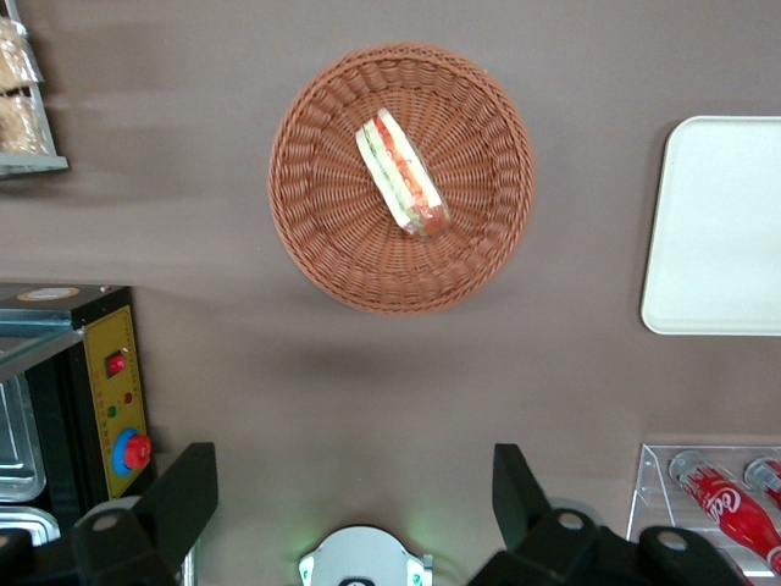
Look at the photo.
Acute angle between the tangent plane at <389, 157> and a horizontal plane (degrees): 43
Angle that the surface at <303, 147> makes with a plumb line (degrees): 32
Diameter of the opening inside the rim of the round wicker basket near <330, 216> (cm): 27.4
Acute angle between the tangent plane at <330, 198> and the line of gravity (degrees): 89
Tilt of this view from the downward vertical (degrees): 14
